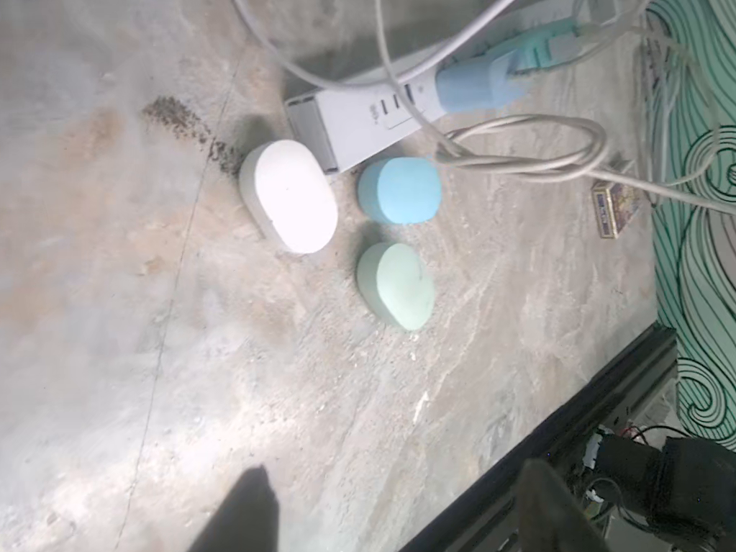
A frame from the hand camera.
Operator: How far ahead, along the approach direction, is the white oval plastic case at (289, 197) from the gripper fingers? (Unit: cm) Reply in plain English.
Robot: The approach depth from the fingertips to the white oval plastic case at (289, 197) is about 16.3 cm.
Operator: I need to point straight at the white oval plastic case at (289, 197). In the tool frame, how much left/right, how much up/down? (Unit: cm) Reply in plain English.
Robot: The in-plane displacement from the gripper axis to the white oval plastic case at (289, 197) amounts to 5.4 cm to the left and 2.1 cm down.
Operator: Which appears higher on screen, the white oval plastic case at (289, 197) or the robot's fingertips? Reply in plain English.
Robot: In the image, the white oval plastic case at (289, 197) appears higher than the robot's fingertips.
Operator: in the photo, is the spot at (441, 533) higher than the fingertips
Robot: No.
